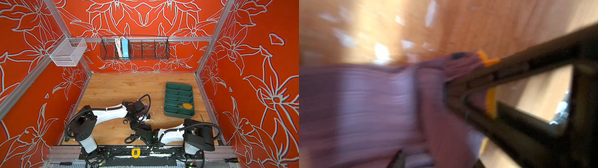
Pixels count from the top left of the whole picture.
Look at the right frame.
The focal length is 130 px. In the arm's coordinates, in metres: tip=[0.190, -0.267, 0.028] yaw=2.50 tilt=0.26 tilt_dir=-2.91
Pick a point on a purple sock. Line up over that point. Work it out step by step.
Purple sock: pixel (374, 99)
Spot straight below the gripper: (430, 145)
Offset right in the image ~ -0.037 m
Offset up in the image ~ 0.039 m
Image right, in the arm's axes = (cos(yaw), sin(yaw)) = (cos(2.50), sin(2.50)) = (-0.801, 0.598)
Image up, in the arm's axes = (-sin(yaw), cos(yaw)) = (-0.598, -0.801)
Move = offset right * image right + offset up * image up = -0.037 * (-0.801, 0.598) + 0.039 * (-0.598, -0.801) = (0.006, -0.053) m
Target = tip + move = (0.190, -0.267) + (0.006, -0.053) = (0.196, -0.320) m
Distance to move = sqrt(0.006**2 + (-0.053)**2) = 0.053 m
Lined up before the move (within 0.02 m)? 0.053 >= 0.02, so no
